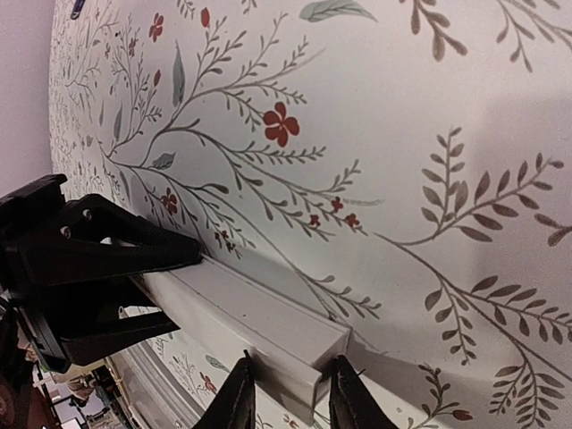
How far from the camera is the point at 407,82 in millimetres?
65

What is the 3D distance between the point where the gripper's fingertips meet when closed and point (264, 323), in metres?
0.018

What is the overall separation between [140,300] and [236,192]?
4.04 inches

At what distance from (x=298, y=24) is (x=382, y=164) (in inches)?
1.92

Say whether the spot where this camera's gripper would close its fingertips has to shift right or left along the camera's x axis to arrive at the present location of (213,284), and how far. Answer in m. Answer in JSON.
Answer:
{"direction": "left", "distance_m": 0.031}

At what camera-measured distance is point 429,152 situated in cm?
6.6

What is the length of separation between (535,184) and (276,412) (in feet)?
0.508

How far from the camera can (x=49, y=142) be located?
1.758 feet

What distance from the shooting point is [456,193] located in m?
0.064

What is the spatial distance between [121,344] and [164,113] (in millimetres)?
118

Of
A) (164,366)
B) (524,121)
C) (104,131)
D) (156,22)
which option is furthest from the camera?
(164,366)

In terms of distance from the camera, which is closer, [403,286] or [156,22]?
[403,286]

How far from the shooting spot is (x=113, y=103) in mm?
188

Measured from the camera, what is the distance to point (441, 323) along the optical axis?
0.237 ft

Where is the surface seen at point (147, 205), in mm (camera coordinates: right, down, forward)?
(-87, -5, 176)

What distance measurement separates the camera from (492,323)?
0.204ft

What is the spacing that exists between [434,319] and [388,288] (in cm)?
1.6

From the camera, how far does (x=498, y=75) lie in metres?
0.050

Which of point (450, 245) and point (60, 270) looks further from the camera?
point (60, 270)

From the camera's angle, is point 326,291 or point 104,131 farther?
point 104,131

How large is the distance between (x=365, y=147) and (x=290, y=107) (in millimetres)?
28

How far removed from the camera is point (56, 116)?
16.01 inches

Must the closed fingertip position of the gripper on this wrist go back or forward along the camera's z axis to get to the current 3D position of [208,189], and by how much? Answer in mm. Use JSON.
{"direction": "forward", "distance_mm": 34}

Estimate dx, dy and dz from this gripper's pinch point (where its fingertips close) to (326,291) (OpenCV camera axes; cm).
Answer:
(1.1, -2.6, 0.3)

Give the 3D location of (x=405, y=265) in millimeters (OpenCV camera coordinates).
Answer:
(32, 14, 77)

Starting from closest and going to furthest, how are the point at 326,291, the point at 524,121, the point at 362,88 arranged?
the point at 524,121 → the point at 362,88 → the point at 326,291

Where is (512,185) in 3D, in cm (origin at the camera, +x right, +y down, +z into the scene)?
(4.9, -0.6, 5.4)
